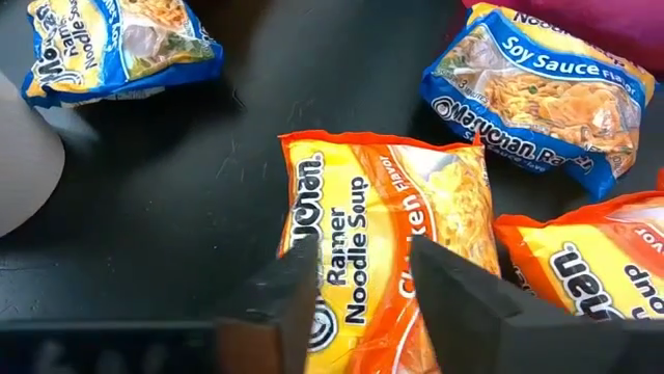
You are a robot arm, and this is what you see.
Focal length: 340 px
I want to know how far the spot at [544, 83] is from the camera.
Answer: About 19.4 centimeters
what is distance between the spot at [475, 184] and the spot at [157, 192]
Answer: About 18.1 centimeters
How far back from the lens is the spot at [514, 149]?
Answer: About 19.0 centimeters
